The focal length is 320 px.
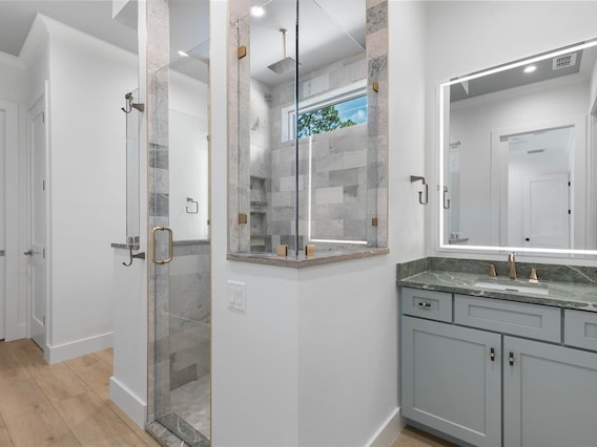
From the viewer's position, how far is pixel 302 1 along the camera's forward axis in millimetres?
1511

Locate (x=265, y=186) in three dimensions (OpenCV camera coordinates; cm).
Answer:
(-17, -20, 167)

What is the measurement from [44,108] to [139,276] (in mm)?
2259

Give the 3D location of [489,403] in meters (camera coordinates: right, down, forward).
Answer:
(1.01, 0.95, 1.66)

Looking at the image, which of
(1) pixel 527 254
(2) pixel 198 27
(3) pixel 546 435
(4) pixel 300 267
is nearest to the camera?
(4) pixel 300 267

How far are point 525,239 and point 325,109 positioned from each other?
1.59 m

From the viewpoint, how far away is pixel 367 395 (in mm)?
1628

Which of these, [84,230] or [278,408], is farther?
[84,230]

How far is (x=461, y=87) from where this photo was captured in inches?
88.2

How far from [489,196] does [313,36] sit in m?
1.57

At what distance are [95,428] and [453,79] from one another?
331 cm

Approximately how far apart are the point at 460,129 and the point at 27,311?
15.1ft

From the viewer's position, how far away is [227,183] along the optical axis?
1508 millimetres

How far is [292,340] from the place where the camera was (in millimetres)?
1215

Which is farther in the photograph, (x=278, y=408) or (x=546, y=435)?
(x=546, y=435)

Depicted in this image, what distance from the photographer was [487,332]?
167cm

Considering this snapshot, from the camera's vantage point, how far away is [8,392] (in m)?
2.41

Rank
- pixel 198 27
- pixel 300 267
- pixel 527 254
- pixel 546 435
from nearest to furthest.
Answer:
pixel 300 267
pixel 546 435
pixel 527 254
pixel 198 27

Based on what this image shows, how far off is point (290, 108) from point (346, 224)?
0.85 meters

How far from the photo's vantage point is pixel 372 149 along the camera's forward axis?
193 centimetres

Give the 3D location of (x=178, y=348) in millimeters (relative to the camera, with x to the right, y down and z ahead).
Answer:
(-801, 838, 2140)

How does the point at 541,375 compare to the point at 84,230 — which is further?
the point at 84,230

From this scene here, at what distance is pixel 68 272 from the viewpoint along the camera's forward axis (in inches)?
121
